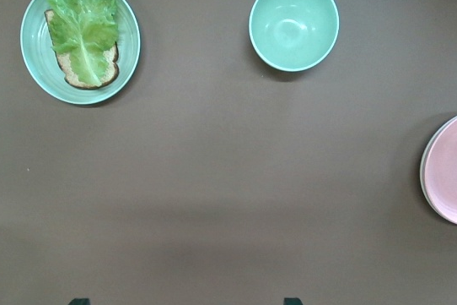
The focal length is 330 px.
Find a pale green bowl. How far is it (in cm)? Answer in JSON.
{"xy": [295, 24], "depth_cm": 52.7}
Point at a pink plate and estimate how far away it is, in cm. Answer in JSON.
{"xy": [455, 169], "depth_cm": 55.2}
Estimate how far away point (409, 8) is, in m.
0.527
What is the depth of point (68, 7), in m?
0.519
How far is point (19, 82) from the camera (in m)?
0.568
